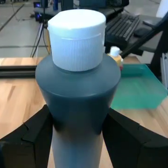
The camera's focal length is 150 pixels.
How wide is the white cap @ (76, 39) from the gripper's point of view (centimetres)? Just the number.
2.4
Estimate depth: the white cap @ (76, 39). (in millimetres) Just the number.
62
